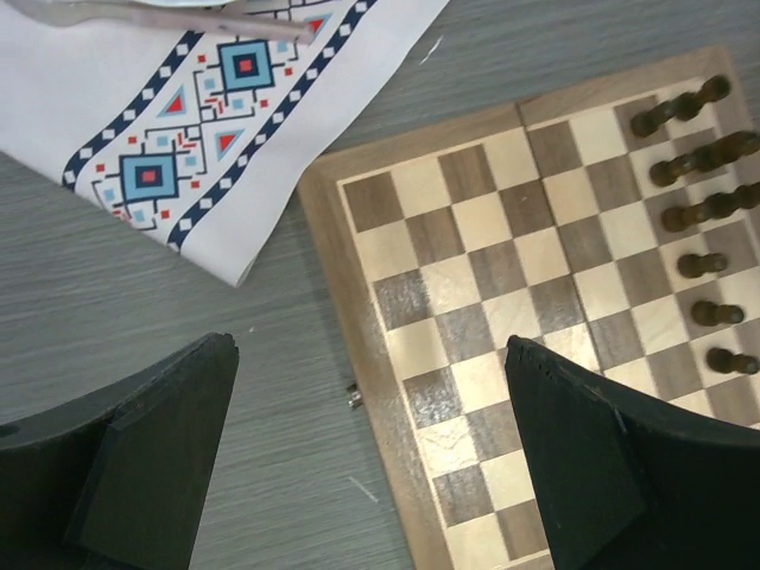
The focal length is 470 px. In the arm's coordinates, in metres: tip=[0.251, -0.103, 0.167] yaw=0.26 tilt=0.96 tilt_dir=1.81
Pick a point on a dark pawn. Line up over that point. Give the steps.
Dark pawn: at (721, 361)
Spot straight below the gripper: (367, 336)
Gap right in the picture ≈ 0.217 m
Gap up in the picture ≈ -0.016 m
Picture right, in the arm's axes = (cos(yaw), sin(yaw)) = (cos(0.26), sin(0.26)) = (0.966, 0.257)
Picture up, in the arm's axes = (-sin(yaw), cos(yaw)) = (-0.257, 0.966)
Move = gap right × picture right + gap up × picture up = 0.217 × (0.966, 0.257) + (-0.016) × (-0.257, 0.966) = (0.214, 0.040) m
Goal = tip + move = (0.251, -0.103) + (0.214, 0.040) = (0.465, -0.063) m
Distance to move = √(0.214² + 0.040²) = 0.218 m
Lined up before moving (within 0.02 m)? 0.218 ≥ 0.02, so no
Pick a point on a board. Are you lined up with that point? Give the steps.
Board: at (492, 225)
Spot straight below the gripper: (367, 336)
Gap right in the picture ≈ 0.076 m
Gap up in the picture ≈ 0.067 m
Picture right, in the arm's axes = (cos(yaw), sin(yaw)) = (cos(0.26), sin(0.26)) = (0.966, 0.257)
Picture up, in the arm's axes = (-sin(yaw), cos(yaw)) = (-0.257, 0.966)
Move = gap right × picture right + gap up × picture up = 0.076 × (0.966, 0.257) + 0.067 × (-0.257, 0.966) = (0.056, 0.084) m
Goal = tip + move = (0.251, -0.103) + (0.056, 0.084) = (0.307, -0.019) m
Distance to move = √(0.056² + 0.084²) = 0.101 m
Lined up (within 0.02 m)? 0.101 ≥ 0.02, so no
